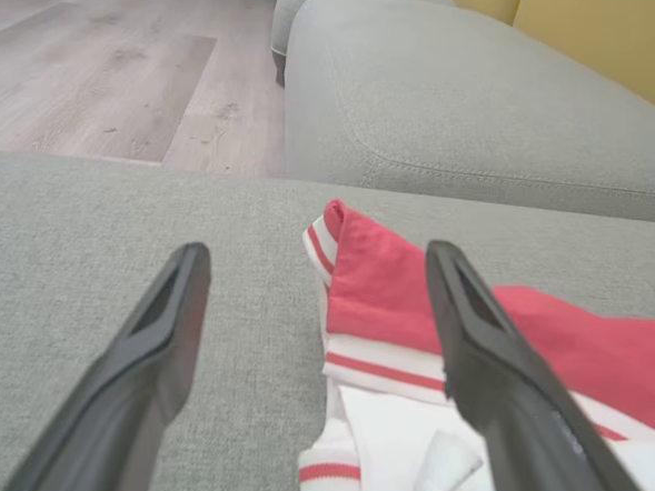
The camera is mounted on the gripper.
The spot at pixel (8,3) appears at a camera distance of 2.15 meters.
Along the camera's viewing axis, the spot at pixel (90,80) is 1.52 meters out.
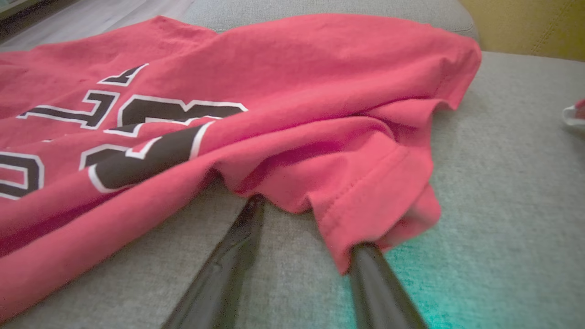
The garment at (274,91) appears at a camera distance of 0.14 meters.
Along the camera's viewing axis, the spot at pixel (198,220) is 0.10 meters out.
